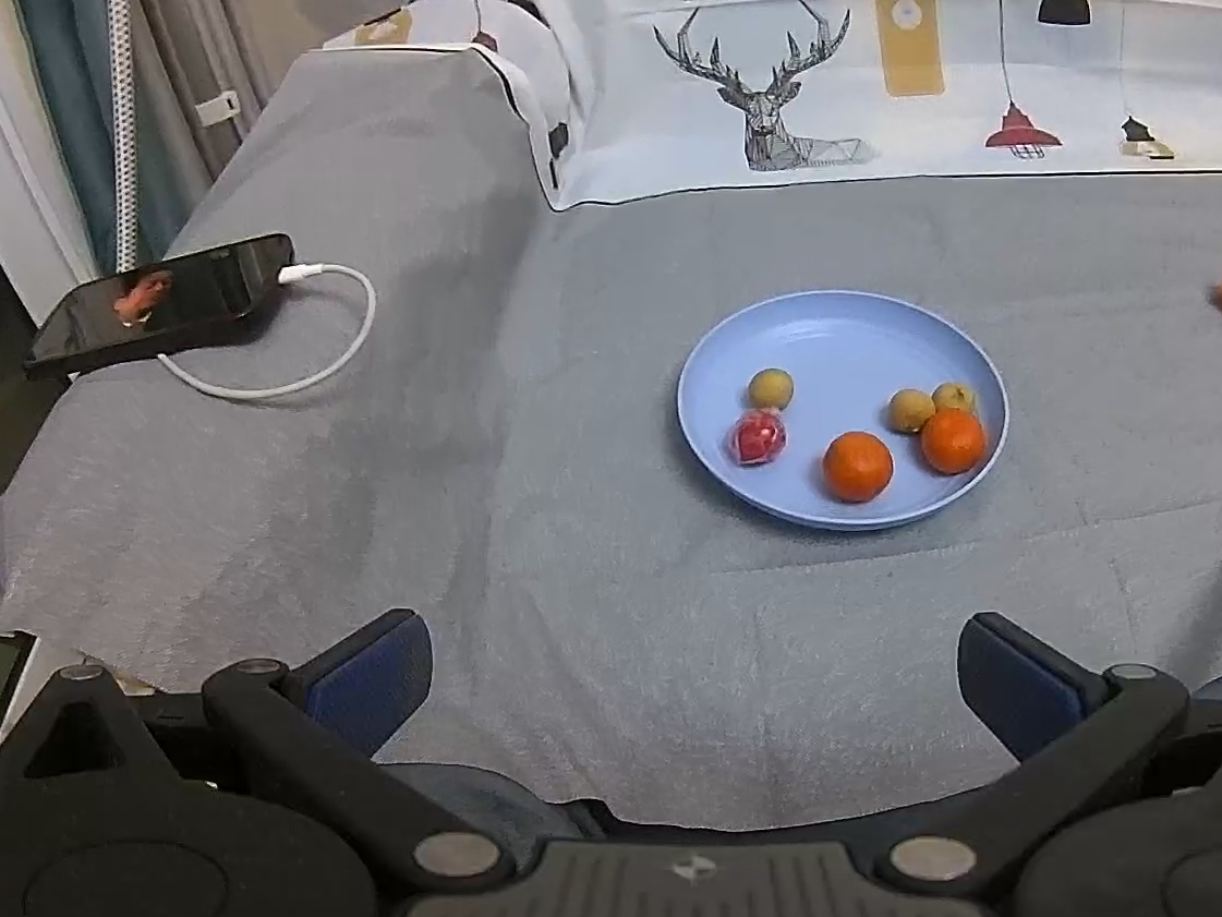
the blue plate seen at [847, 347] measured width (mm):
203
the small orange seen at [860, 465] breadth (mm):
39
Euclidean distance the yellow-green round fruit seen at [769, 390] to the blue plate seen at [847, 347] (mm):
76
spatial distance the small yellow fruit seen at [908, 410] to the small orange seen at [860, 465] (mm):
65
